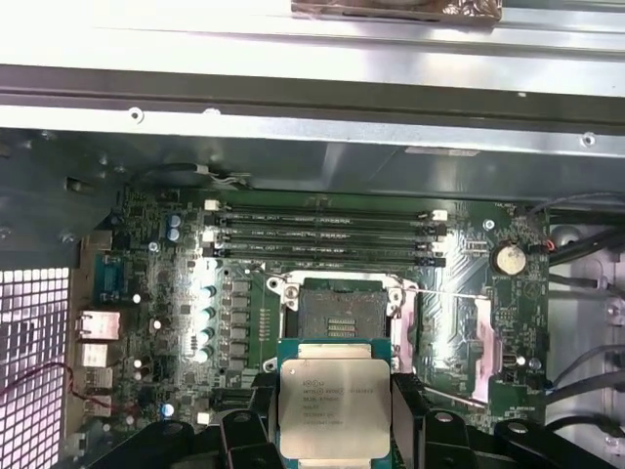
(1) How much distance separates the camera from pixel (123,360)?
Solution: About 257 millimetres
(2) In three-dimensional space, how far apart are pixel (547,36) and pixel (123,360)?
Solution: About 393 millimetres
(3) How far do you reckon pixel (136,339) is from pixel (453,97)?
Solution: About 244 millimetres
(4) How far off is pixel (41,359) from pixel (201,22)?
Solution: About 251 millimetres
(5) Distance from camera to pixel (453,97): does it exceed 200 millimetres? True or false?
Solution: False
